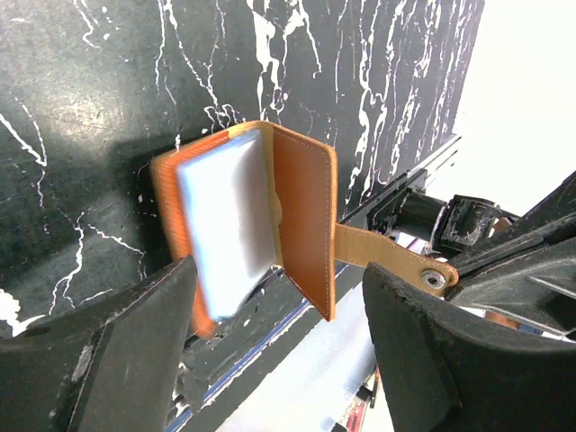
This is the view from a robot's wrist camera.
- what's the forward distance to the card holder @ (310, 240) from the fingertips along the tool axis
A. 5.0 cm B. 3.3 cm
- B
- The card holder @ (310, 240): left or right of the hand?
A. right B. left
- A
